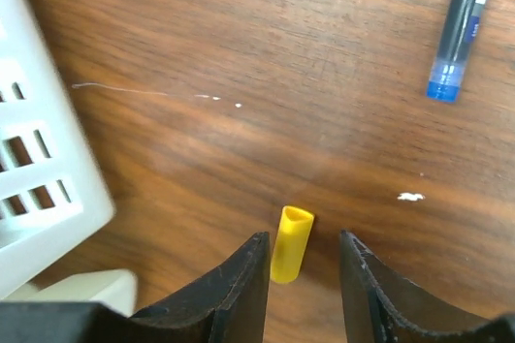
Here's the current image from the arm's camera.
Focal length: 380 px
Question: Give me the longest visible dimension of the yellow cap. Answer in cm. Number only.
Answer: 3

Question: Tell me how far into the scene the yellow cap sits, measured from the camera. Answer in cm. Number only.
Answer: 15

